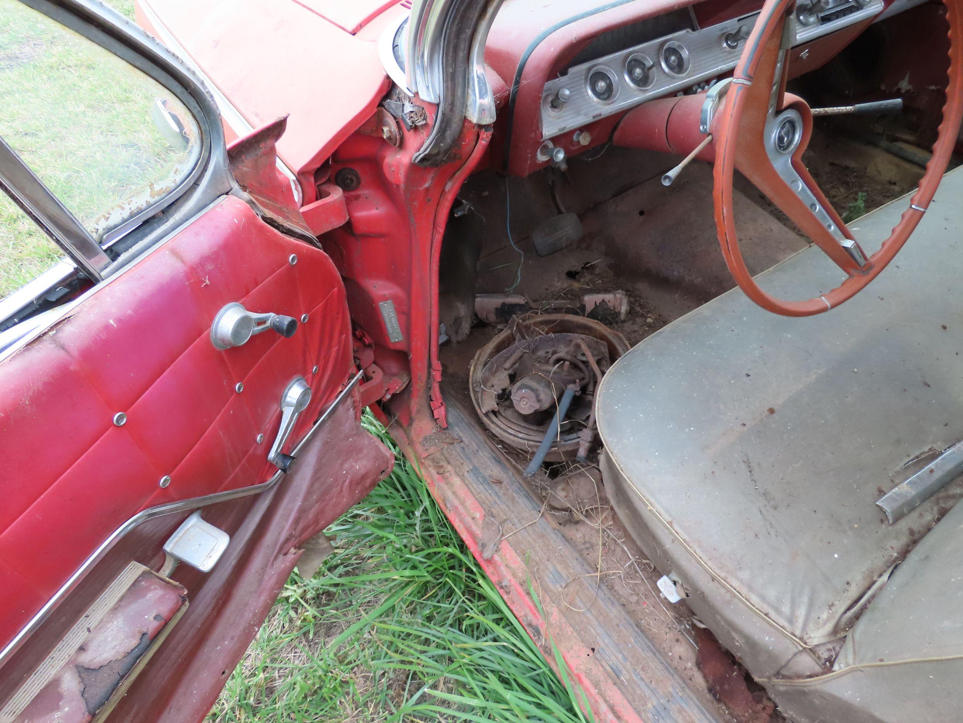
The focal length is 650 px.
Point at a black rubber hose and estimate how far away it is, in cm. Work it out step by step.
Position in the image: (551, 432)
Opposite edges: (529, 476), (573, 386)
Apparent size = √((573 - 529)² + (476 - 386)²) = 100 px
Real size ≈ 19.6 cm
Distance from the camera = focal length × real size / apparent size = 650 × 19.6 / 100 = 127.4 cm
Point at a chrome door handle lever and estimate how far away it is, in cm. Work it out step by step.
Position in the image: (288, 419)
Opposite edges: (276, 467), (301, 377)
Apparent size = √((301 - 276)² + (467 - 377)²) = 93 px
Real size ≈ 13.4 cm
Distance from the camera = focal length × real size / apparent size = 650 × 13.4 / 93 = 93.7 cm
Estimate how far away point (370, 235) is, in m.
1.11
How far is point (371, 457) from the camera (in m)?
1.13
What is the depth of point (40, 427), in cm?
65.3
